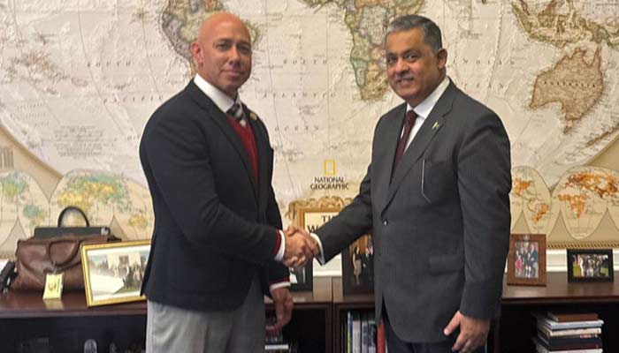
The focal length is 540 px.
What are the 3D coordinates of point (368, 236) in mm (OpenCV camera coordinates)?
(241, 248, 2221)

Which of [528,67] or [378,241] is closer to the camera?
[378,241]

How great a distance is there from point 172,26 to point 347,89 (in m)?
0.83

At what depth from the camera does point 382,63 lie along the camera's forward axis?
2475 millimetres

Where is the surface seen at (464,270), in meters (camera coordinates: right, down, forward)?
(0.45, 0.27, 1.58)

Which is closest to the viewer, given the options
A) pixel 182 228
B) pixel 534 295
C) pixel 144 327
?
pixel 182 228

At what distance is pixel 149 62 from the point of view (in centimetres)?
244

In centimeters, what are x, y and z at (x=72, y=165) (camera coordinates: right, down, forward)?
(-109, -5, 249)

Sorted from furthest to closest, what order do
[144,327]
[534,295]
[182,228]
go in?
[144,327] → [534,295] → [182,228]

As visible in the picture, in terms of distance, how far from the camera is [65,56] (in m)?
2.42

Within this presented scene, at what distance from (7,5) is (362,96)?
163 centimetres

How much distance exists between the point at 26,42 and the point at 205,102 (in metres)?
1.33

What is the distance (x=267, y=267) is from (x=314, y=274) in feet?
2.48

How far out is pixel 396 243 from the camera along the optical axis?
167 centimetres

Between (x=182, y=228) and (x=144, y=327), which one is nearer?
(x=182, y=228)

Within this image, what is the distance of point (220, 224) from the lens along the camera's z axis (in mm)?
1514

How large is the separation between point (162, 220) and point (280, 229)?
0.45 m

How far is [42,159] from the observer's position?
2.49 m

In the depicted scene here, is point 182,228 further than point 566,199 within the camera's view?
No

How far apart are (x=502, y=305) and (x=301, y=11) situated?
1521 mm

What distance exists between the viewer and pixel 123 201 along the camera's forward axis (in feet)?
8.18

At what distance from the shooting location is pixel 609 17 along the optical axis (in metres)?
2.52

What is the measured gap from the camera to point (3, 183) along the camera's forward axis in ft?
8.16
